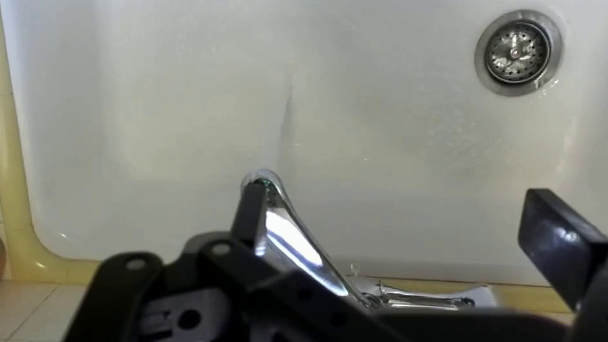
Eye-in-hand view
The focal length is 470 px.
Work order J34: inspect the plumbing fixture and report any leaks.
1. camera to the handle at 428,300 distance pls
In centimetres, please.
39.4
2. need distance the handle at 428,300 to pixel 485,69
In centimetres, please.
35.8
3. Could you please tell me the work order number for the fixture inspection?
The work order number is J34.
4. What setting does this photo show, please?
It shows a white sink with yellow tile trim, seen from above.
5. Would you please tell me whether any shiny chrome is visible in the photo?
Yes, there is shiny chrome in the photo.
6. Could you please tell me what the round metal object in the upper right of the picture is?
A sink drain strainer
